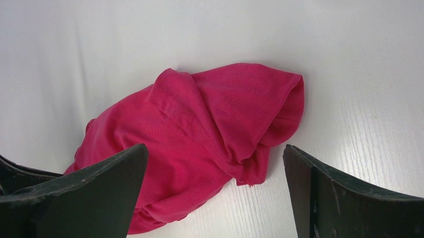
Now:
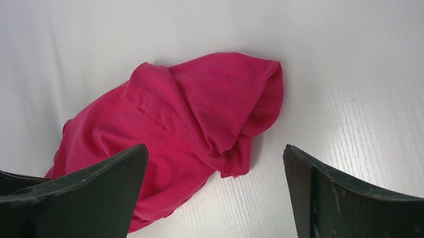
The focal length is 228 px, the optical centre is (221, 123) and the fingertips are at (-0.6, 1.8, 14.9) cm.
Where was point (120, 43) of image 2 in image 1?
[146, 48]
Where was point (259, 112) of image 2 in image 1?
[279, 123]
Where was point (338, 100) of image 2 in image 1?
[359, 116]
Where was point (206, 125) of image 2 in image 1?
[226, 133]
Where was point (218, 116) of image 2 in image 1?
[238, 125]
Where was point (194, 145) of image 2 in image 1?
[213, 151]
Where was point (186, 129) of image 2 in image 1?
[206, 136]
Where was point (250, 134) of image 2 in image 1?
[268, 144]
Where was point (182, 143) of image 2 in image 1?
[201, 149]
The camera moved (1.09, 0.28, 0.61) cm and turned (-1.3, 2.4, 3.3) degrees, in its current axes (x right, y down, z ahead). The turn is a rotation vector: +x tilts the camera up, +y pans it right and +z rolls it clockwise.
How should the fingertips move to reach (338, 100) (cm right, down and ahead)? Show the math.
In image 1: (359, 116)
Lens distortion: small
Without the rotation = (359, 116) rotated by (1.3, -2.4, -3.3) degrees = (346, 104)
Parallax in x = 346 - 338 = 8 px, too small to triangulate
Depth by eye ~ 22.4 cm
Right of the camera ~ 11.7 cm
Down from the camera ~ -2.3 cm
Offset = (right, down, depth) - fingertips = (11.7, -2.3, 22.4) - (-0.6, 1.8, 14.9) = (12.3, -4.1, 7.5) cm
Between the fingers? no
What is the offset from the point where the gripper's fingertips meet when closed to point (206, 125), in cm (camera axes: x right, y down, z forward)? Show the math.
In image 1: (226, 133)
Lens distortion: small
Without the rotation = (226, 133) rotated by (1.3, -2.4, -3.3) degrees = (217, 128)
Parallax in x = 217 - 206 = 11 px
Pixels from centre = 217 - 221 = -4 px
Depth = (focal length * move right - pixels from centre * move ahead) / parallax = (228 * 1.09 - (-4) * 0.61) / 11 = (248.52 - (-2.44)) / 11 = 250.96 / 11 = 22.8 cm
Right of the camera = (x - centre x) * depth / focal length = (206 - 221) * 22.8 / 228 = -1.5 cm
Down from the camera = (y - centre y) * depth / focal length = (125 - 123) * 22.8 / 228 = 0.2 cm
Offset = (right, down, depth) - fingertips = (-1.5, 0.2, 22.8) - (-0.6, 1.8, 14.9) = (-0.9, -1.6, 7.9) cm
Between the fingers? no
